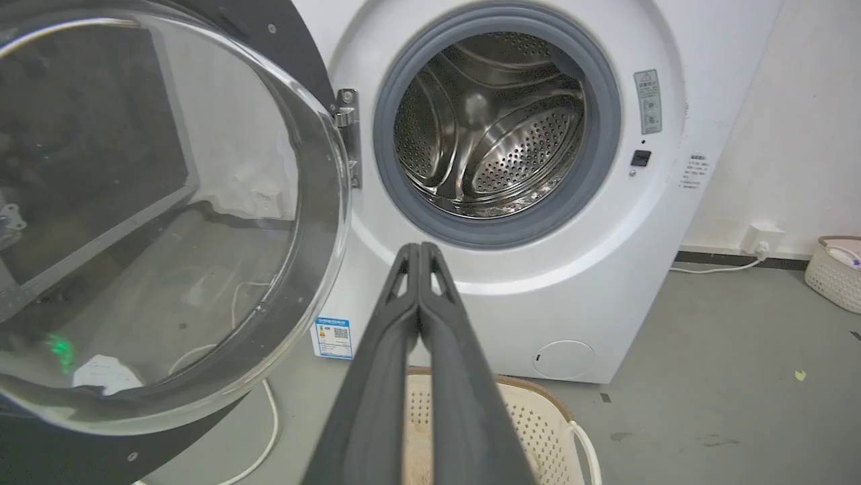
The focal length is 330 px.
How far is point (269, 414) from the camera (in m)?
0.595
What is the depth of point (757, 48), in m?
0.352
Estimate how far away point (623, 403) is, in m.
0.644
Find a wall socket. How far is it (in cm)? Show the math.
Location: (763, 233)
Edge pixels: (754, 253), (771, 223)
Size in pixels = √((771 − 754)² + (253 − 223)²) = 34 px
True size ≈ 10.8 cm
Distance = focal length × true size ÷ size in pixels = 330 × 10.8 ÷ 34 = 104.8 cm
